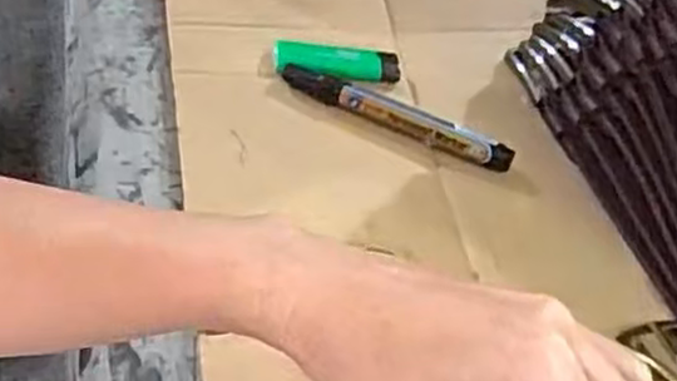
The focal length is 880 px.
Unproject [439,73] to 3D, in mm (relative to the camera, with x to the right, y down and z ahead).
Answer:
(65, -76, 575)

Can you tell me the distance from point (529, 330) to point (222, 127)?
27.6 centimetres

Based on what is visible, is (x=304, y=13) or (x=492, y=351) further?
(x=304, y=13)

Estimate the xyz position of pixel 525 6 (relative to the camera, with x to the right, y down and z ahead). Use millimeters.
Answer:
(134, -132, 635)

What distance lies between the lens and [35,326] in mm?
307

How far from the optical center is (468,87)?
0.571 meters

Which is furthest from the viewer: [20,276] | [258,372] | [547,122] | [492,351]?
[547,122]

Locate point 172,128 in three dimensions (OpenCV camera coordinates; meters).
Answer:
(-0.095, -0.036, 0.501)

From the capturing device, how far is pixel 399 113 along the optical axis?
1.726 feet

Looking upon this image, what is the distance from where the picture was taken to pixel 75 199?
12.44 inches

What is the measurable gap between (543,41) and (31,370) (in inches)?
37.37

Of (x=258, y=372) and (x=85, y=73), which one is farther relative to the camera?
(x=85, y=73)

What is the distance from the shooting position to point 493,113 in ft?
1.828

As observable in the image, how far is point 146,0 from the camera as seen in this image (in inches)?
22.92

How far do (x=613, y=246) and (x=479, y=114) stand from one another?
0.118 metres

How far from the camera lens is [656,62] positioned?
48.4 cm

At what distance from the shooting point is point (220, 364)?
396 mm

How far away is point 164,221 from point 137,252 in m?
0.017

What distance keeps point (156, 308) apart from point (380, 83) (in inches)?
11.56

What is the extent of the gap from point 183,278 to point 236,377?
0.120m

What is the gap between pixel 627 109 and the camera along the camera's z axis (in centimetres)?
50.7

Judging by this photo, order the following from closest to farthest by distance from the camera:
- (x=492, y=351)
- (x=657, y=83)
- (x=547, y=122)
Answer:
1. (x=492, y=351)
2. (x=657, y=83)
3. (x=547, y=122)
